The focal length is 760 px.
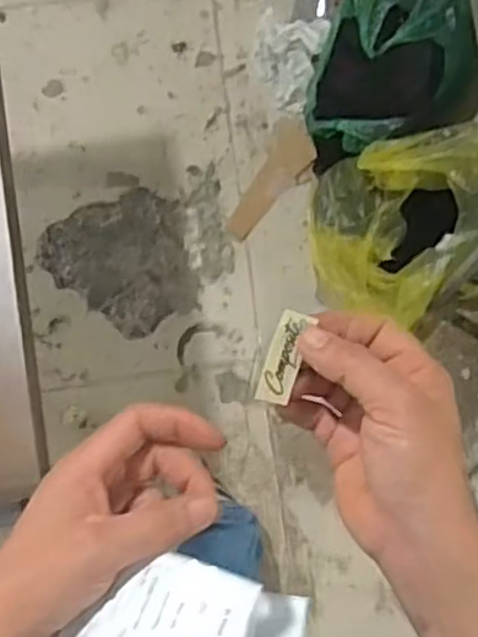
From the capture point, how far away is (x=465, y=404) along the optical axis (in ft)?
4.698

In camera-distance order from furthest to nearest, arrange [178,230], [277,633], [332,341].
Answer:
1. [178,230]
2. [277,633]
3. [332,341]

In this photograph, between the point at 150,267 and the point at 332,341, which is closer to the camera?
the point at 332,341

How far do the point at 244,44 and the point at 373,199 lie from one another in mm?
463

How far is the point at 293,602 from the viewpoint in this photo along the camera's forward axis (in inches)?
20.36

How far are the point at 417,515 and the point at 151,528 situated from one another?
0.427ft

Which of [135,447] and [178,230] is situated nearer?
[135,447]

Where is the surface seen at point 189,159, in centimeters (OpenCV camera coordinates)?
(-10.0, -31.3, 156.4)

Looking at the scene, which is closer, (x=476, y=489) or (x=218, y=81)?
(x=476, y=489)

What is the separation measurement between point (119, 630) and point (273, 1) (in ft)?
4.874

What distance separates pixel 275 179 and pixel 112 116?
1.190 feet

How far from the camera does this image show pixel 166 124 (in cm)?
159.1

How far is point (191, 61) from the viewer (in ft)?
5.339

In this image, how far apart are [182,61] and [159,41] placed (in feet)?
0.217

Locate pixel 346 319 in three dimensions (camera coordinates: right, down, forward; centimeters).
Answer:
(5.8, 0.1, 41.3)

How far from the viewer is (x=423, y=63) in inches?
53.98

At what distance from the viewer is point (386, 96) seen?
1.414 m

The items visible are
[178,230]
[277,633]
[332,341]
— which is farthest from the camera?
[178,230]

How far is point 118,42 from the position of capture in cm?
164.4

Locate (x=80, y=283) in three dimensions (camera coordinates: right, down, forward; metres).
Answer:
(-0.311, -0.065, 1.490)

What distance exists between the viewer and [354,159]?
145.7cm

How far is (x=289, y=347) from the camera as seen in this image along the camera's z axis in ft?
1.321

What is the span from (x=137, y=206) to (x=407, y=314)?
57.3 cm
